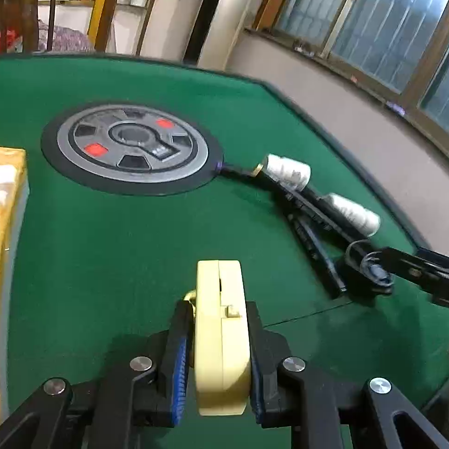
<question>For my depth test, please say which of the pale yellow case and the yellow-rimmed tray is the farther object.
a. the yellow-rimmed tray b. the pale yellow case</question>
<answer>a</answer>
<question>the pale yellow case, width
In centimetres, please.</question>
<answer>1.8 centimeters.</answer>
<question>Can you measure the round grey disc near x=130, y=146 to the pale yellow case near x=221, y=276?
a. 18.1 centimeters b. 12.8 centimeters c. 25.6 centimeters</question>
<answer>c</answer>
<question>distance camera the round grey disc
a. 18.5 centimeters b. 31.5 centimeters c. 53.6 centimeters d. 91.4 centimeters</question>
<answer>b</answer>
